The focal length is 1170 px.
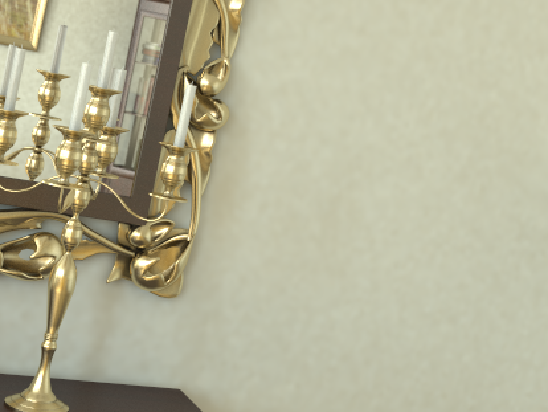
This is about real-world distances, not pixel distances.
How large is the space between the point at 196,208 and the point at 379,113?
1.73 feet

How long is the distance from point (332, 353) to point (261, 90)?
684 mm

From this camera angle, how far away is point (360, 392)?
2.98 meters

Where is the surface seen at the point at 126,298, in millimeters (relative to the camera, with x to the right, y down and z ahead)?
(-333, 209, 2706)

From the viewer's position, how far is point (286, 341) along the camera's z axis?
9.44ft

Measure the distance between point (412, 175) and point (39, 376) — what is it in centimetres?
107

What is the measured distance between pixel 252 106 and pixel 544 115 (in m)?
0.83

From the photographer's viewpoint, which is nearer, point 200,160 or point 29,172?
point 29,172

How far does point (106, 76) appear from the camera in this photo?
2.31 m

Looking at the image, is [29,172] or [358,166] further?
[358,166]

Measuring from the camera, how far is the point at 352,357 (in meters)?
2.96

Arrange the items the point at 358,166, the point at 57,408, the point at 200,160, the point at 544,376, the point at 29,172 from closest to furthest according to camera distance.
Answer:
the point at 57,408, the point at 29,172, the point at 200,160, the point at 358,166, the point at 544,376

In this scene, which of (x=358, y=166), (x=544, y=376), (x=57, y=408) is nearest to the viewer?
(x=57, y=408)

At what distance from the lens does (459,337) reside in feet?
10.1

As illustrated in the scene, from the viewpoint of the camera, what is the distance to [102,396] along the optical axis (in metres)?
2.54

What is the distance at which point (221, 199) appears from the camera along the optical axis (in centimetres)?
275

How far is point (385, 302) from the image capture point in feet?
9.73

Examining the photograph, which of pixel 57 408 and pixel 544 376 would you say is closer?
pixel 57 408

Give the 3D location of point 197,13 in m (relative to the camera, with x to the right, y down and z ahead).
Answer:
(-0.17, -0.43, 2.62)

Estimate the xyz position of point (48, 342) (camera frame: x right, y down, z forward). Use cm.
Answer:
(-44, 27, 235)

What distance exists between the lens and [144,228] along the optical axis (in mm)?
2629

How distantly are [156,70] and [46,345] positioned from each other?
644mm

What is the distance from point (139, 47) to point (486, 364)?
127 cm
